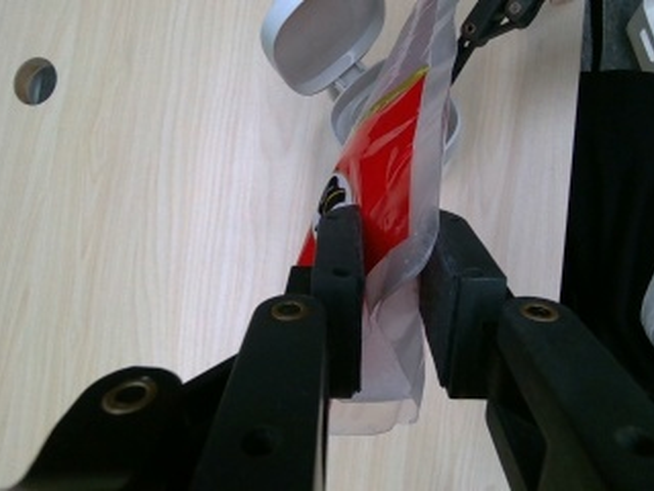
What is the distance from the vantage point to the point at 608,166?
40.4 cm

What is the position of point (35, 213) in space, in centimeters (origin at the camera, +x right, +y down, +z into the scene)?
(-28.1, -3.1, 45.0)

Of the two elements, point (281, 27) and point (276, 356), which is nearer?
point (276, 356)

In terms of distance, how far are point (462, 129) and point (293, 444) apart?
357 mm

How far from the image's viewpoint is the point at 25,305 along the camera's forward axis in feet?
1.457

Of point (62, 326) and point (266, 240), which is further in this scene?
point (62, 326)

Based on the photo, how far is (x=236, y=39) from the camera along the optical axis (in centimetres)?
42.0

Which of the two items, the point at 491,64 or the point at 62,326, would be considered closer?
the point at 491,64

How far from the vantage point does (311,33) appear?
0.240 m

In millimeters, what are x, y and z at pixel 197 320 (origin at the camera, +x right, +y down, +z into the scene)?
(-115, 67, 405)

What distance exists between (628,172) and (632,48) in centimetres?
68.0

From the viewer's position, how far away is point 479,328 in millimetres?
83

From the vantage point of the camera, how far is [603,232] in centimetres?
40.3

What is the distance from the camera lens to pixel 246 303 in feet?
1.302

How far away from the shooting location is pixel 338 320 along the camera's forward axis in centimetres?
8.5

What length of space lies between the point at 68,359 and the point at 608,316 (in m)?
0.510

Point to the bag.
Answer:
(391, 166)

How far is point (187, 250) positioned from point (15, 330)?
0.190m
